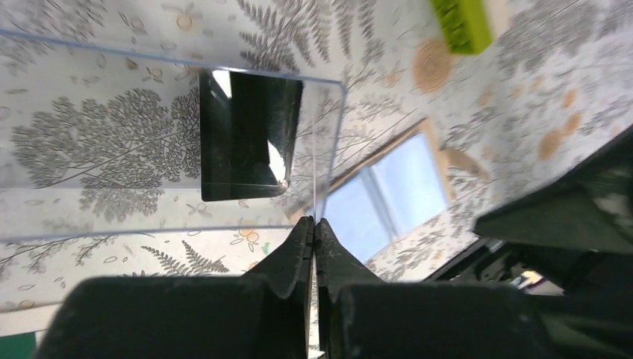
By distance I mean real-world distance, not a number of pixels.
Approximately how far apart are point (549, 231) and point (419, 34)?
7.19 inches

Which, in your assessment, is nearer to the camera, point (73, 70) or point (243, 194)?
point (73, 70)

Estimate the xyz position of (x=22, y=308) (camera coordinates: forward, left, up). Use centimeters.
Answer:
(21.9, 20.4, -8.6)

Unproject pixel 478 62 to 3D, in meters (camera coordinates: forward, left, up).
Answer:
(0.299, -0.151, 0.113)

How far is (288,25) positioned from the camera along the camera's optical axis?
0.22 m

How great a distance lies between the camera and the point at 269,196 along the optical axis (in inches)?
10.25

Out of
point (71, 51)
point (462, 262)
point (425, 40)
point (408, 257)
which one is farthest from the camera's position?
point (462, 262)

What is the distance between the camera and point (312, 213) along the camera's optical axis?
11.28 inches

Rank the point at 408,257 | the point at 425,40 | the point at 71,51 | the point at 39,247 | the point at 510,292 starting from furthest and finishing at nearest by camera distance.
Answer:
the point at 408,257
the point at 425,40
the point at 39,247
the point at 71,51
the point at 510,292

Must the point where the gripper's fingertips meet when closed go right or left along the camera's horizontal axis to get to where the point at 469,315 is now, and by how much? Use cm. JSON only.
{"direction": "right", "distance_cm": 1.7}

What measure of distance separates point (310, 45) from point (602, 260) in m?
0.40

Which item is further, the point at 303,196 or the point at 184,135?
the point at 303,196

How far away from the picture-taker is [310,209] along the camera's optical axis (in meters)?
0.28

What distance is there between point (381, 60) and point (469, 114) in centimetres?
12.0

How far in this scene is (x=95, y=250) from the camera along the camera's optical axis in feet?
0.74

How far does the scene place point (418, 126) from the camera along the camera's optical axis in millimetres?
293

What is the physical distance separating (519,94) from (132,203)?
0.38 metres

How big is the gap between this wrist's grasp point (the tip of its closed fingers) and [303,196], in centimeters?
12.8

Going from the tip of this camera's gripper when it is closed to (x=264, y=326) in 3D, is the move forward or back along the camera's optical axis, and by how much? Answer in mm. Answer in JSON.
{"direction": "back", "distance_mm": 111}

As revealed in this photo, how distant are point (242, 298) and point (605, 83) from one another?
523 mm

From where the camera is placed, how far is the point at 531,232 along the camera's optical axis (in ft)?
0.54

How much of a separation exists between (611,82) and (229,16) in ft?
1.51

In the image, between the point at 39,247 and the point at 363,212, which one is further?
the point at 363,212

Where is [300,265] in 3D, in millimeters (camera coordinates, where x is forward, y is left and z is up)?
(88, 5, -22)

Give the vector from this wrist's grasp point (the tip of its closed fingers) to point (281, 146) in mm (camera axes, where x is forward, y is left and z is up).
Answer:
(87, 25, 45)

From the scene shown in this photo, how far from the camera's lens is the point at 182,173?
0.23 meters

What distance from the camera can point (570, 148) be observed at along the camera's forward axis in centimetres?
41.0
